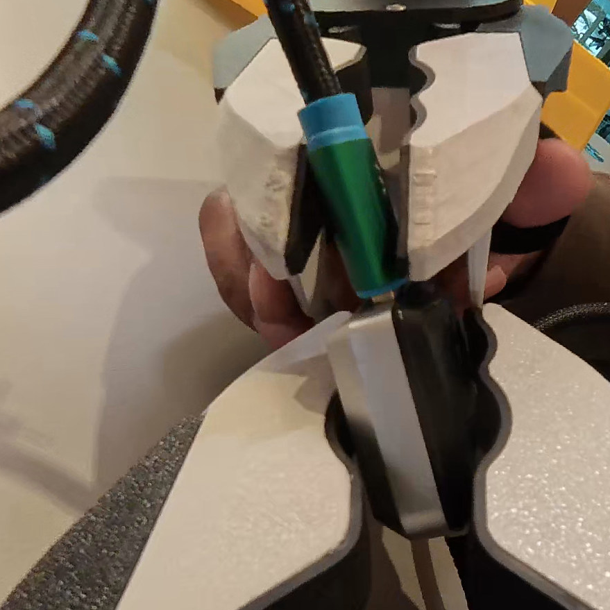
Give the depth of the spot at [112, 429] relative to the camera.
0.168 m.

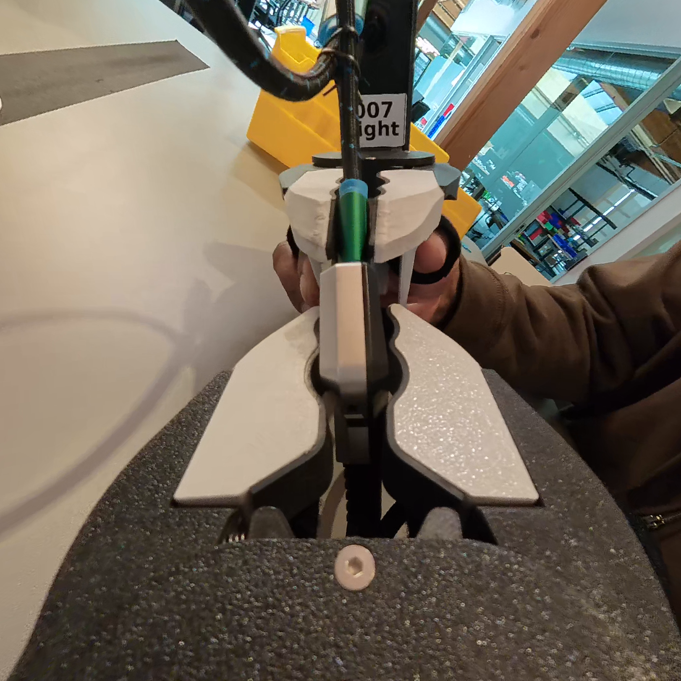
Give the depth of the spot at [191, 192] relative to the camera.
0.269 m.

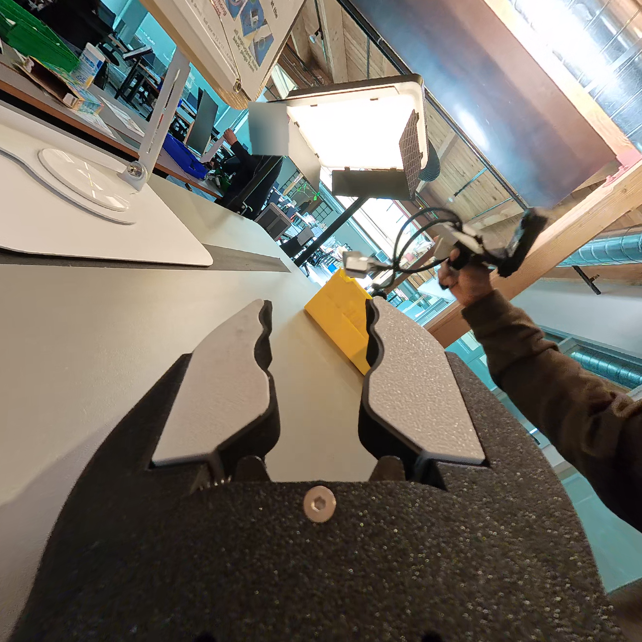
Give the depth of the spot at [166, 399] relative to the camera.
0.075 m.

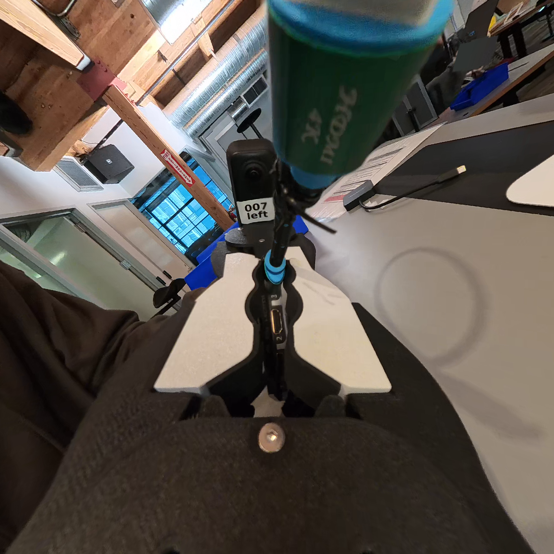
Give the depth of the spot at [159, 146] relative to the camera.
2.619 m.

